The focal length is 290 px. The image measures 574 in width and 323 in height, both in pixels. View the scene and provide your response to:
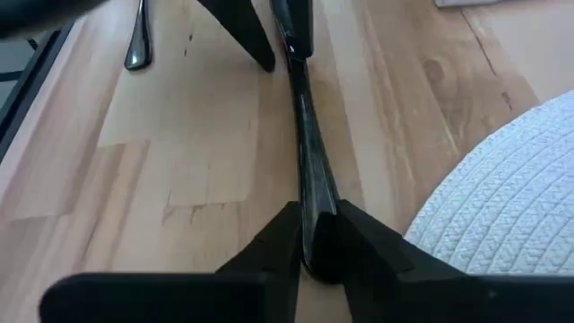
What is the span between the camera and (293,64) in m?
0.14

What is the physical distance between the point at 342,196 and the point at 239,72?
83mm

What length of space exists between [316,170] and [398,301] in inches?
2.32

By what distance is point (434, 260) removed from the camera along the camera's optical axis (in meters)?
0.06

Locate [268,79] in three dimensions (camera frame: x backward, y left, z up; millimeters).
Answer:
(-142, 10, 41)

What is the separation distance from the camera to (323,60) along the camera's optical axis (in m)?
0.15

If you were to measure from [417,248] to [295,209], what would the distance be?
0.04 m

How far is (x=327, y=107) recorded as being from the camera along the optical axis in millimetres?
135

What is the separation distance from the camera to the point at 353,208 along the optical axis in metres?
0.09

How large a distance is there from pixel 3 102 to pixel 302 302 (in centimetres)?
17.7

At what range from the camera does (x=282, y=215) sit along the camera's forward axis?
0.09m

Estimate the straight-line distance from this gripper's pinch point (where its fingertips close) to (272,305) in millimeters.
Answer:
74

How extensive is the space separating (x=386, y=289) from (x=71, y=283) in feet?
0.18

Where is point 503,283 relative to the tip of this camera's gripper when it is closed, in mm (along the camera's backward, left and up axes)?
(75, -15, 4)

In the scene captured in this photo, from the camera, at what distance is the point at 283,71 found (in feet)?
0.47

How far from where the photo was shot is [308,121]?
0.395 feet

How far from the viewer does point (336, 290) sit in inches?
3.63

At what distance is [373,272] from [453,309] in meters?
0.03

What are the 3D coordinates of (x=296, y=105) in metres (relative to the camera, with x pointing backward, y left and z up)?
(-0.127, -0.003, 0.025)

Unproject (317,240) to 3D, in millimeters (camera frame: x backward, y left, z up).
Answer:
(-95, -9, -25)
